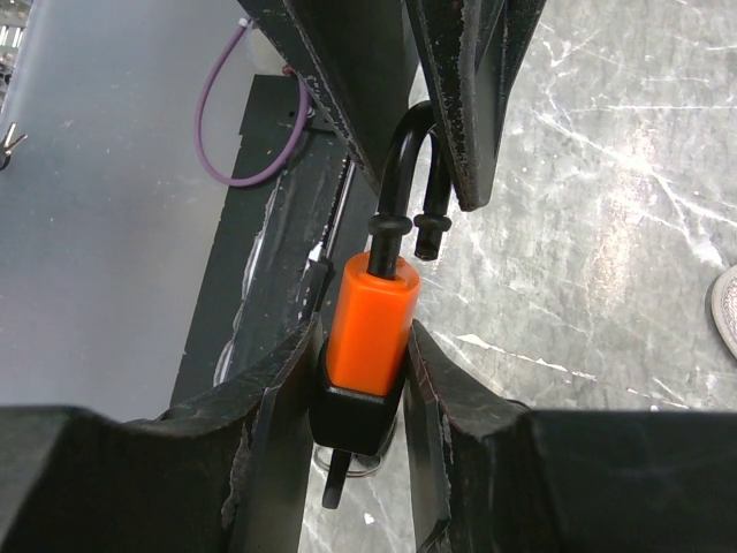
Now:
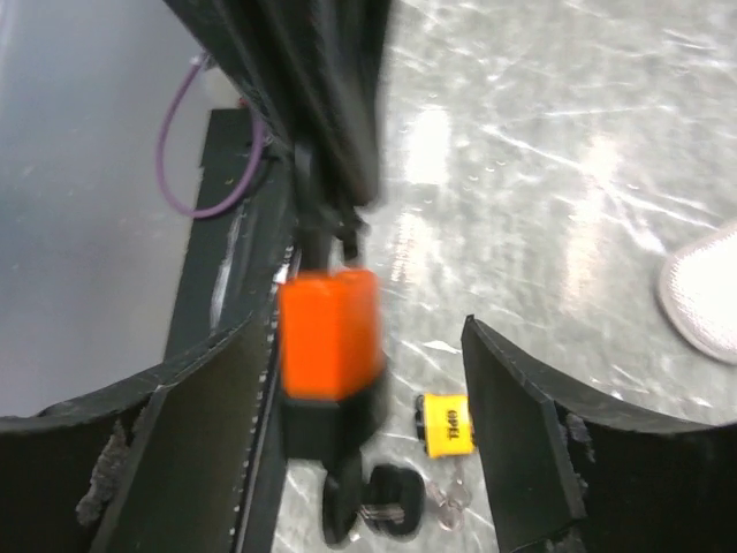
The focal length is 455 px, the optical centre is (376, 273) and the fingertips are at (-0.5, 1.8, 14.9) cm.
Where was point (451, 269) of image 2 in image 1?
[491, 261]
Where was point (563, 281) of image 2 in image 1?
[608, 285]
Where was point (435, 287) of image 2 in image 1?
[473, 279]
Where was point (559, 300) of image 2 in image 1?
[602, 304]
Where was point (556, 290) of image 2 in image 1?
[600, 294]
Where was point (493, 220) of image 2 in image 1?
[540, 215]
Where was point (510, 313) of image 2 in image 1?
[549, 313]
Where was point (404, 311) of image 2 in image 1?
[439, 301]
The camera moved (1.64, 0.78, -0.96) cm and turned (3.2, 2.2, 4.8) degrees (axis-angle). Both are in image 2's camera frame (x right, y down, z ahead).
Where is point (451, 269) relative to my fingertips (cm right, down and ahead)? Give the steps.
Match in image 1: (491, 261)
Lens distortion: small
Corrected for the turn = (491, 261) rotated by (-3.2, -2.2, -4.8) degrees = (472, 278)
Parallax in x = 472 − 451 = 21 px
Pixels from centre = 472 − 376 = 96 px
Depth = (focal length × move right − pixels from centre × move ahead) / parallax = (455 × 1.64 − 96 × (-0.96)) / 21 = (746.2 − (-92.16)) / 21 = 838.36 / 21 = 39.9 cm
Right of the camera = (x − centre x) × depth / focal length = (451 − 376) × 39.9 / 455 = 6.6 cm
Down from the camera = (y − centre y) × depth / focal length = (269 − 273) × 39.9 / 455 = -0.4 cm
From the fingertips = (right, down, depth) − fingertips = (6.6, -0.4, 39.9) − (-0.5, 1.8, 14.9) = (7.1, -2.2, 25.0) cm
Between the fingers? no
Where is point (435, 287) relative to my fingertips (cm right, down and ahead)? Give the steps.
Match in image 1: (473, 279)
Lens distortion: small
Corrected for the turn = (473, 279) rotated by (-3.2, -2.2, -4.8) degrees = (456, 297)
Parallax in x = 456 − 435 = 21 px
Pixels from centre = 456 − 376 = 80 px
Depth = (focal length × move right − pixels from centre × move ahead) / parallax = (455 × 1.64 − 80 × (-0.96)) / 21 = (746.2 − (-76.8)) / 21 = 823 / 21 = 39.2 cm
Right of the camera = (x − centre x) × depth / focal length = (435 − 376) × 39.2 / 455 = 5.1 cm
Down from the camera = (y − centre y) × depth / focal length = (287 − 273) × 39.2 / 455 = 1.2 cm
From the fingertips = (right, down, depth) − fingertips = (5.1, 1.2, 39.2) − (-0.5, 1.8, 14.9) = (5.6, -0.6, 24.3) cm
Between the fingers? no
